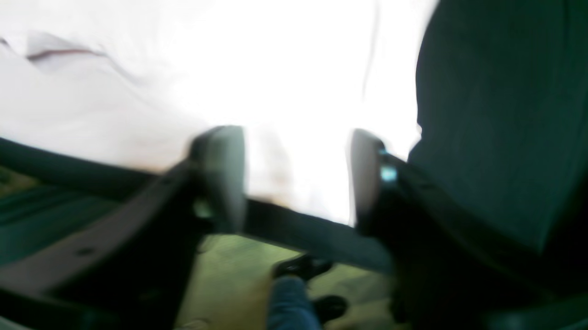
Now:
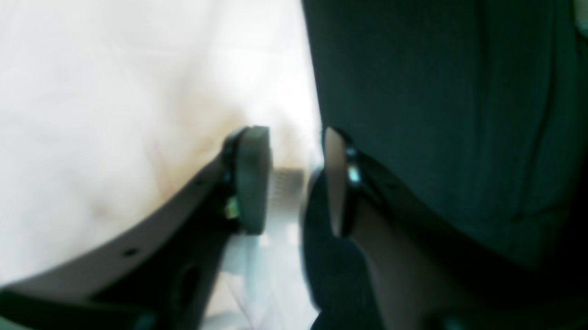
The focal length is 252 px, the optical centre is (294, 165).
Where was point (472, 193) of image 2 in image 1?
[573, 52]
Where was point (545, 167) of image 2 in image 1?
out of view
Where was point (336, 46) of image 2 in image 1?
out of view
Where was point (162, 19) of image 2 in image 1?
out of view
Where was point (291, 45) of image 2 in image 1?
out of view
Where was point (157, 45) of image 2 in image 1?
out of view
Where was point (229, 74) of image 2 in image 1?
out of view
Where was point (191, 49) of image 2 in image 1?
out of view
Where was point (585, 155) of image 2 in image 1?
out of view
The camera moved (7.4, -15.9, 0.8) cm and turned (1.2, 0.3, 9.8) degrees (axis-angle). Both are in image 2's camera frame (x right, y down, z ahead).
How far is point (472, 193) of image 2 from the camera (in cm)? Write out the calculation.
Same point in image 1: (573, 52)
Lens distortion: too large to triangulate
Depth ~ 21.0 cm
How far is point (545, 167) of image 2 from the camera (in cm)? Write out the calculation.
Same point in image 1: out of view, so can't triangulate
Depth ~ 21.5 cm
